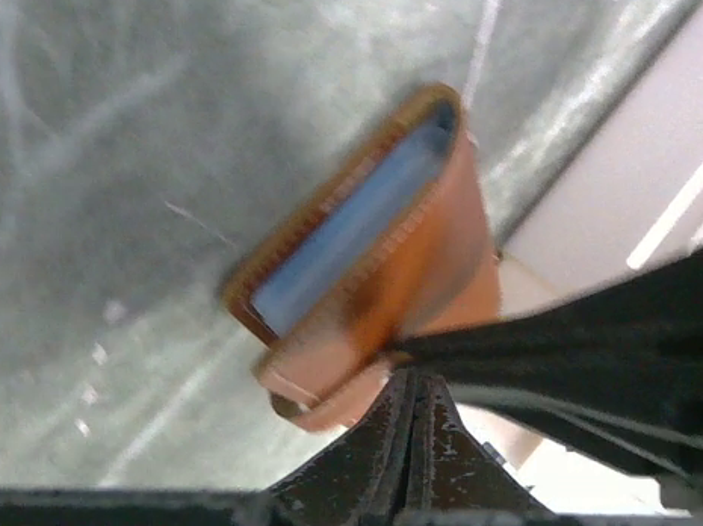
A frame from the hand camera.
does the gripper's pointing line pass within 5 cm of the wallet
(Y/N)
Y.
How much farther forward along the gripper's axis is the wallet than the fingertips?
1.7 cm.
